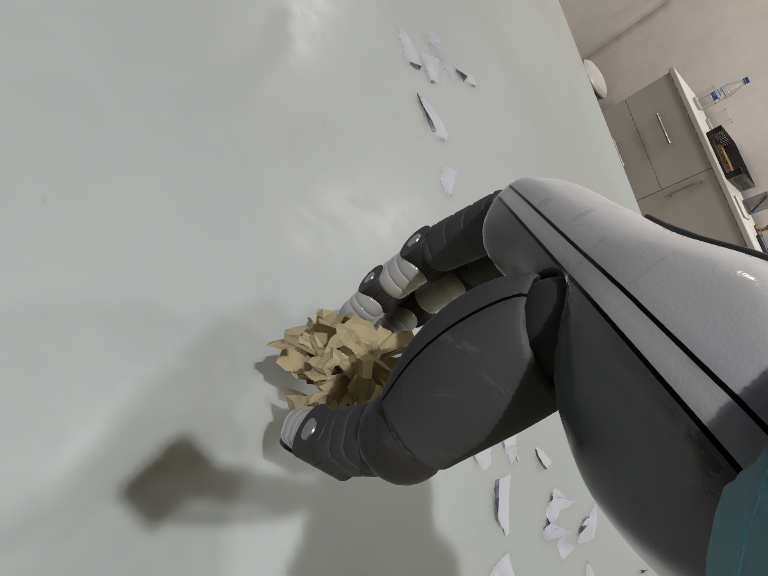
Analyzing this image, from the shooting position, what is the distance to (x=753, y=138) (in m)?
2.28

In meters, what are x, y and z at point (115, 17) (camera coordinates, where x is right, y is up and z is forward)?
(-0.130, 0.131, 0.219)

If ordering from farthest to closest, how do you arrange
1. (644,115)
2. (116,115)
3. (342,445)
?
(644,115)
(116,115)
(342,445)

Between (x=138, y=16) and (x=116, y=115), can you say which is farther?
(x=138, y=16)

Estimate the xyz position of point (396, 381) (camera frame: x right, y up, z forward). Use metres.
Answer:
(0.003, -0.021, 0.099)

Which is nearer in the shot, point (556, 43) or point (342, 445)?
point (342, 445)

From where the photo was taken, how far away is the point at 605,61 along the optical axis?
9.264ft

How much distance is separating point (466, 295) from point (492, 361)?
0.64 inches

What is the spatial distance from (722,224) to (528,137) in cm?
198.1

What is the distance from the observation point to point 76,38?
202 millimetres

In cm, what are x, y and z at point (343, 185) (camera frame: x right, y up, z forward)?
(-2.6, 6.6, 28.8)

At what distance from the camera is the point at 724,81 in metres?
2.38

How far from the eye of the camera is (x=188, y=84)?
9.23 inches

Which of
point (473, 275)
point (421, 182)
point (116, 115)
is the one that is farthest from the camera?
point (421, 182)

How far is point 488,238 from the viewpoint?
11.8 centimetres

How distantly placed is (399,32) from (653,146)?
89.52 inches

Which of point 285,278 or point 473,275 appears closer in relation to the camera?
point 473,275

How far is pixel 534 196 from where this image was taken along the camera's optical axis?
0.11 m

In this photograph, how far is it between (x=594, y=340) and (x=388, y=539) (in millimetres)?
198

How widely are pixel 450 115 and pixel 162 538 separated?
38.5cm

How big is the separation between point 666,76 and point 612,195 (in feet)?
6.59

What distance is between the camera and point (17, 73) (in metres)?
0.18

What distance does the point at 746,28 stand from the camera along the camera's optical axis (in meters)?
2.32
